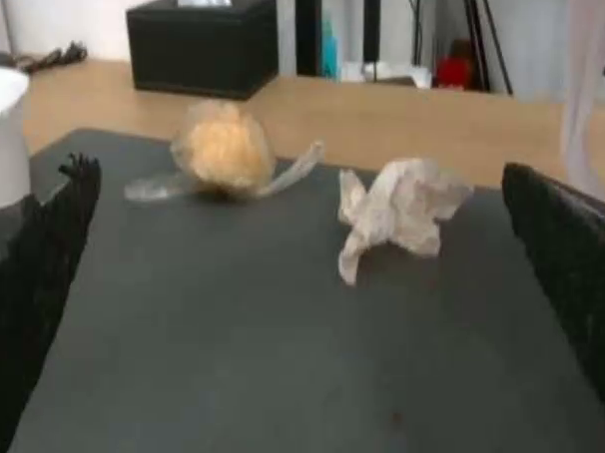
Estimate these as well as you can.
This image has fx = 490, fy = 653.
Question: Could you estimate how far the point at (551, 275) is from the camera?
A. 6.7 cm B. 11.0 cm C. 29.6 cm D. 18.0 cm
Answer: B.

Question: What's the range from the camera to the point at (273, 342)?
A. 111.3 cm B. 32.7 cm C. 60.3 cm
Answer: B.

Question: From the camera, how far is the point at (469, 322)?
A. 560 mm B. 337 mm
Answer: B.

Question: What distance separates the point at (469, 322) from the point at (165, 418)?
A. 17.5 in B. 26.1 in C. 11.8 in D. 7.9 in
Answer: D.

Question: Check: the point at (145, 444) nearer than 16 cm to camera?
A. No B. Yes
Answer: A.

